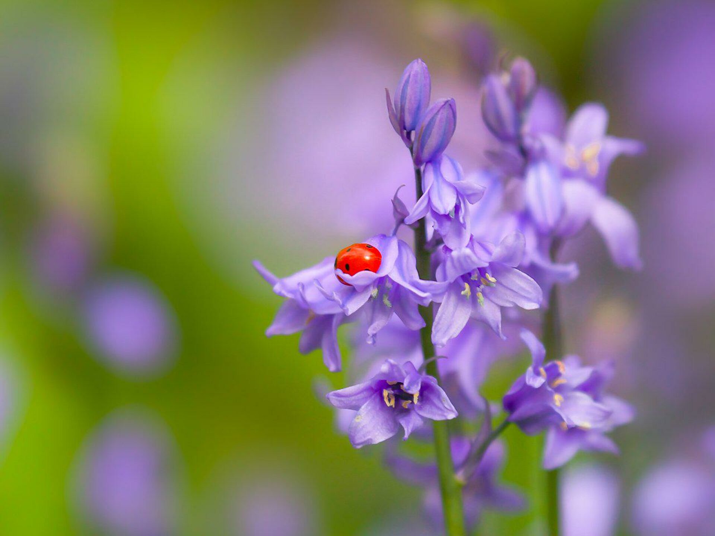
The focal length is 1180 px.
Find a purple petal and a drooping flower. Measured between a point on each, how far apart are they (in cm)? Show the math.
Purple petal: pixel (617, 232), depth ≈ 19.1 cm
Drooping flower: pixel (565, 405), depth ≈ 17.3 cm
Gap in the image plane ≈ 2.8 cm
Depth gap = 19.1 − 17.3 = 1.8 cm
Distance = √(gap in the image plane² + depth gap²) = √(2.8² + 1.8²) = 3.3 cm
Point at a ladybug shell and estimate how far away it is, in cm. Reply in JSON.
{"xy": [357, 260], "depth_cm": 16.2}
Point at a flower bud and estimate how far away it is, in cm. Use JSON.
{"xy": [412, 95], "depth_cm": 16.6}
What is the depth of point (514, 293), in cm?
16.7
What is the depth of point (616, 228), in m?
0.19
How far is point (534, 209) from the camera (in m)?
0.18
